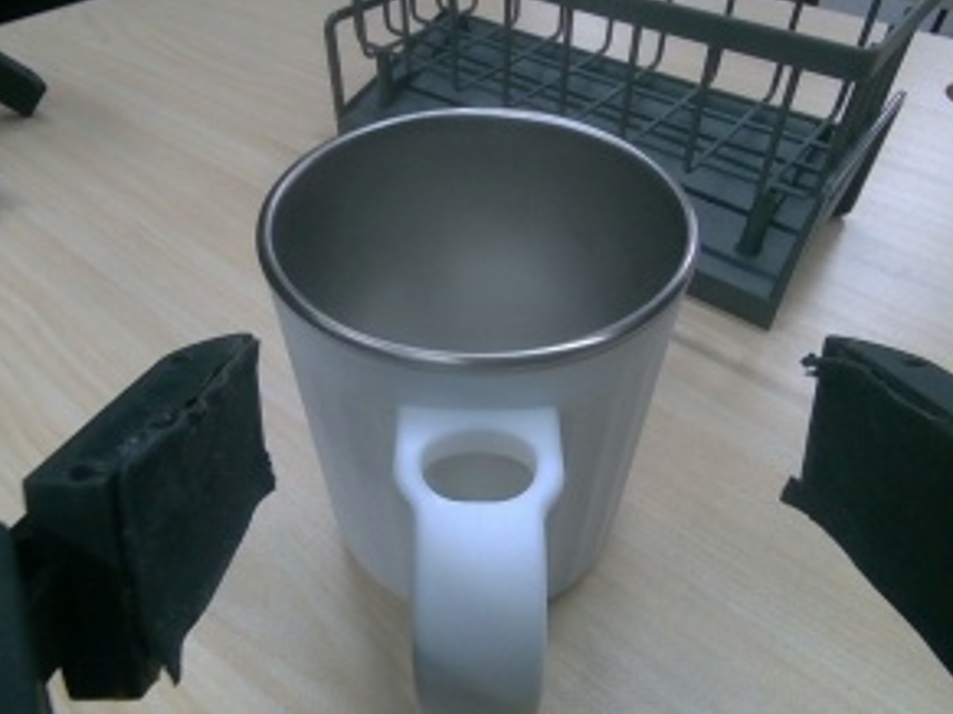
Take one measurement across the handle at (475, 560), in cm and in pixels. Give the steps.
Actual span ≈ 1.9 cm
Endpoints: (414, 560), (545, 560)
Span in pixels = 545 - 414 = 131 px
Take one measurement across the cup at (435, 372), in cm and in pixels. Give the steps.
Actual span ≈ 12.3 cm
Endpoints: (371, 575), (518, 113)
Span in pixels = √((518 - 371)² + (575 - 113)²) = 485 px
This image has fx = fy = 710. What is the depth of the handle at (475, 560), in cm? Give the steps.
Depth = focal length × actual span / span in pixels = 710 × 1.9 / 131 = 10.3 cm
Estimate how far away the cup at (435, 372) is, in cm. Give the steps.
Depth = focal length × actual span / span in pixels = 710 × 12.3 / 485 = 18.0 cm
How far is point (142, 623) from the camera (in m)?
0.065
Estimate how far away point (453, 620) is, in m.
0.098
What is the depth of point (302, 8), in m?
0.504
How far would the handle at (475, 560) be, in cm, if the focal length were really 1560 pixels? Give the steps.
Depth = focal length × actual span / span in pixels = 1560 × 1.9 / 131 = 22.6 cm
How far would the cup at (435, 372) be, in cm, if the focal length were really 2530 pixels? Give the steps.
Depth = focal length × actual span / span in pixels = 2530 × 12.3 / 485 = 64.2 cm
